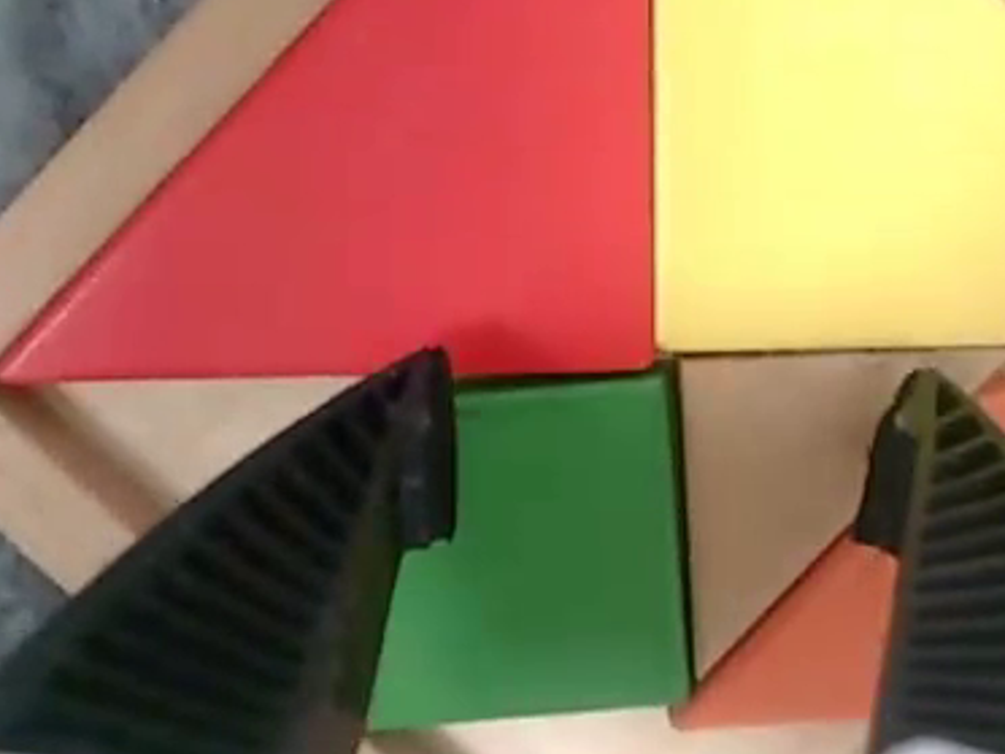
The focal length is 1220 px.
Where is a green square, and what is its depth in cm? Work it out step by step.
Pixel: (538, 539)
Edges: (514, 382), (533, 714)
Apparent span = sqrt((533 - 514)**2 + (714 - 382)**2) = 333 px
True span ~ 3.6 cm
Distance = focal length * true span / apparent span = 1220 * 3.6 / 333 = 13.2 cm
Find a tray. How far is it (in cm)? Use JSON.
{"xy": [258, 25], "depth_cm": 12.6}
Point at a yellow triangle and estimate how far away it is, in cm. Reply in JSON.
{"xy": [876, 120], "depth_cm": 12.6}
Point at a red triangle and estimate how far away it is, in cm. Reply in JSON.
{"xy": [420, 149], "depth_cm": 12.7}
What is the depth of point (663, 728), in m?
0.139
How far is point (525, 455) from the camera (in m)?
0.128
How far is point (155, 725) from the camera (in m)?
0.081
